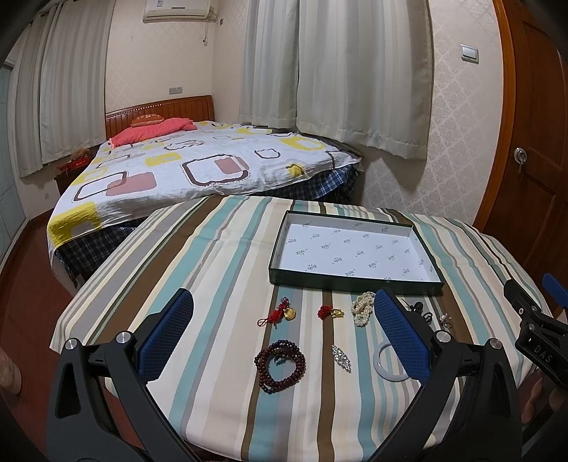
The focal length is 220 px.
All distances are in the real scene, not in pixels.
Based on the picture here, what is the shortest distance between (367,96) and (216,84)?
216.1 centimetres

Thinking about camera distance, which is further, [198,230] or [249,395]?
[198,230]

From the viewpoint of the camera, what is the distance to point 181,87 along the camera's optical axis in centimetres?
206.5

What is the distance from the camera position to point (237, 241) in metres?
0.465

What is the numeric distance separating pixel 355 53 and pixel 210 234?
110.9cm

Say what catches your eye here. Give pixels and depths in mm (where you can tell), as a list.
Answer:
- bunched pearl strand (362,308)
- dark red bead bracelet (279,365)
- desk (220,270): 390 mm
- narrow sparkling brooch (342,358): 248 mm
- smaller red-tasselled gold charm (329,311): 314 mm
- gold coin pendant (280,314): 306 mm

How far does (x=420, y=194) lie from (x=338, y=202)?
1.669ft

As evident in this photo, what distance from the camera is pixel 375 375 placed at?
0.729 ft

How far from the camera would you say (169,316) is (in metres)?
0.083

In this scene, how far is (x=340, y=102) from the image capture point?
994 millimetres

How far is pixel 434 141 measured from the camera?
31.28 inches

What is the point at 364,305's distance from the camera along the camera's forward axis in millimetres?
313

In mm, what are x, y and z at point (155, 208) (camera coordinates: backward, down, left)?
(-610, -66, 410)

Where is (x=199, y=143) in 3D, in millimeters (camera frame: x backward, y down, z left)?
(-1182, -516, 508)

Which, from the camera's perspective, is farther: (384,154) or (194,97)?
(194,97)

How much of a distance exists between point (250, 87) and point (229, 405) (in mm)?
1969

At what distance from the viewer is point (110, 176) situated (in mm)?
688

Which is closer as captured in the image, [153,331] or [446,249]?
[153,331]
